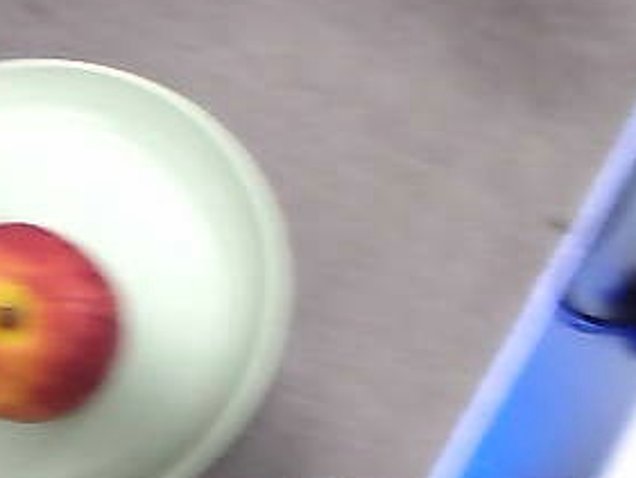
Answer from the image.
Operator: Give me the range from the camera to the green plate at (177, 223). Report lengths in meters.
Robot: 0.421 m, roughly.
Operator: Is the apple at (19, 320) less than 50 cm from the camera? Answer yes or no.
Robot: yes
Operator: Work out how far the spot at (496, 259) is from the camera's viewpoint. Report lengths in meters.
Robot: I'd estimate 0.417 m.
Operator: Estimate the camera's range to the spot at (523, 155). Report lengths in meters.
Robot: Roughly 0.437 m from the viewpoint.
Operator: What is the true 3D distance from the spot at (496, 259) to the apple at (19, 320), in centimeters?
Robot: roughly 18.8 cm
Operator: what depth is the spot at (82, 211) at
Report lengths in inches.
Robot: It's about 16.8 in away.
